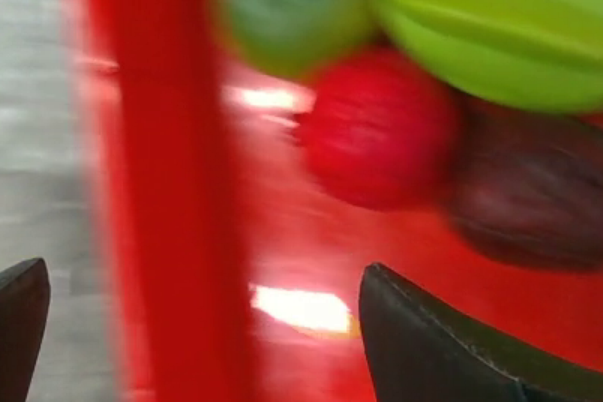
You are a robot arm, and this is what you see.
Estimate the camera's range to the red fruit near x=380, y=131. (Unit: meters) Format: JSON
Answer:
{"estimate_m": 0.218}
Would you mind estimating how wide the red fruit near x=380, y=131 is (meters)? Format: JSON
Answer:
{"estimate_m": 0.058}
